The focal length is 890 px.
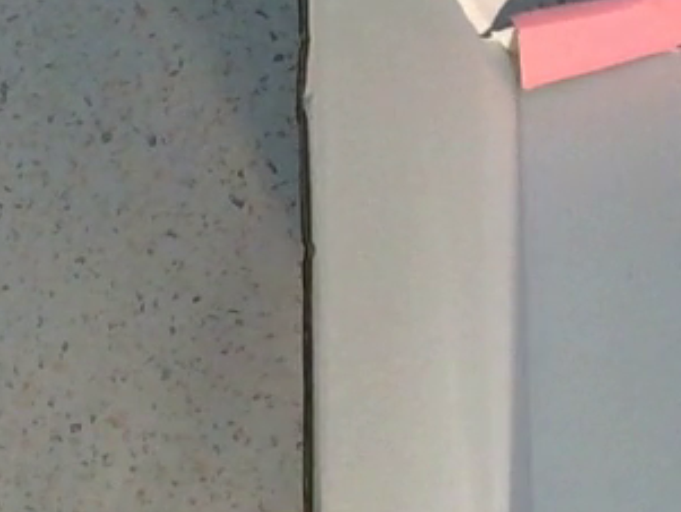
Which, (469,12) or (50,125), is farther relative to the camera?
(50,125)

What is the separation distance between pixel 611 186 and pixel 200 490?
162 mm

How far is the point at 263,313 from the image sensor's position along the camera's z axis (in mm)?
286

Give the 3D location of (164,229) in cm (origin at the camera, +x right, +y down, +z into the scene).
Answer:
(-5.9, -0.9, 29.4)

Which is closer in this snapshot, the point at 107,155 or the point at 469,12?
the point at 469,12

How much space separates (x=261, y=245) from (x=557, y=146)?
96mm

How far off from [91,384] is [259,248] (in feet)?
0.25

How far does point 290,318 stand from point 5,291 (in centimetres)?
10.6

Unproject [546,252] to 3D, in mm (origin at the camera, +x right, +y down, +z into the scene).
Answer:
(60, -1, 262)

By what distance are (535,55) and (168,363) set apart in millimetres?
152

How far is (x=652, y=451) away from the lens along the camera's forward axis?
25.7 cm

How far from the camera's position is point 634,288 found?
0.841ft

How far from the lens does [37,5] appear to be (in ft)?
0.99

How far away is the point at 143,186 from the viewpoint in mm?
295

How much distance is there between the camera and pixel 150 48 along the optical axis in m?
0.29

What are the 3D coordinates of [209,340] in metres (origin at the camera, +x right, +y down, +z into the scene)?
(-0.043, 0.028, 0.291)

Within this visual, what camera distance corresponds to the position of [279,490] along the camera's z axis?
0.29 metres

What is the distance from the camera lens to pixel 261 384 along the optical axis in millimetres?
287

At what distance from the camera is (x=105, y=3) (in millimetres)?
296

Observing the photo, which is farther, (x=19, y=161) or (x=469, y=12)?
(x=19, y=161)

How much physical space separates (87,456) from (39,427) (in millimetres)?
21
